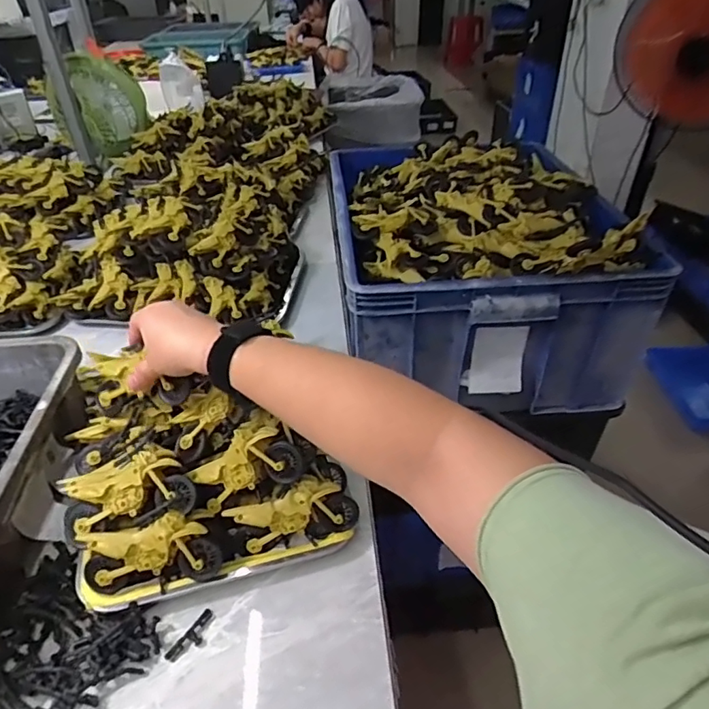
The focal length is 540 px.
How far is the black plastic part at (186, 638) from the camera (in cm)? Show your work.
Opposite edges: (212, 611), (167, 660)
True size: about 5.7 cm
Apparent size = sqrt((212 - 167)^2 + (660 - 611)^2) = 67 px
Depth = focal length * true size / apparent size = 540 * 5.7 / 67 = 45.9 cm
